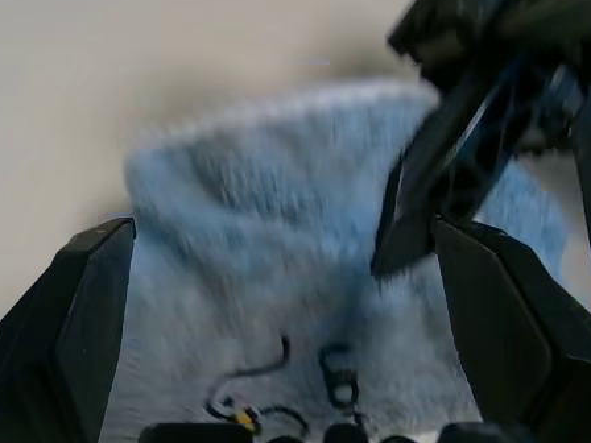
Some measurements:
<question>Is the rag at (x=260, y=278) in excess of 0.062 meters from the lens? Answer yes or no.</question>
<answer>Yes.</answer>
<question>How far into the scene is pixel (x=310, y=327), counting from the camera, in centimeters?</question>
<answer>Depth: 15.4 centimeters.</answer>
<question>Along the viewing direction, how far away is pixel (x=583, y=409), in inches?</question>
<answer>I'd say 3.1 inches.</answer>
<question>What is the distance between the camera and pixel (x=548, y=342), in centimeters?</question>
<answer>I'd estimate 8.1 centimeters.</answer>
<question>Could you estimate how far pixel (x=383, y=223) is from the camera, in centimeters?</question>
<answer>15.4 centimeters or so.</answer>
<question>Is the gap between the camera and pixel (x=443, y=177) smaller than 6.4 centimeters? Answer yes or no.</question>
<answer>No.</answer>
